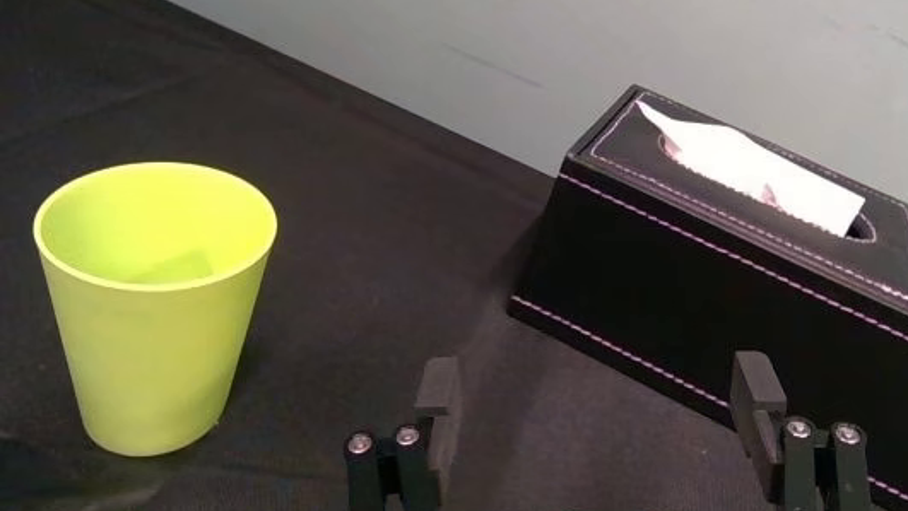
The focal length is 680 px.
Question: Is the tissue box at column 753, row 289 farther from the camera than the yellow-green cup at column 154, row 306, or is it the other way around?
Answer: the tissue box

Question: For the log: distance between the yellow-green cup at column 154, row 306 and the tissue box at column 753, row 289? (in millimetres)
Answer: 220 millimetres

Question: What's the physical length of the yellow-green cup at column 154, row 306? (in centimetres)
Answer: 9.5 centimetres

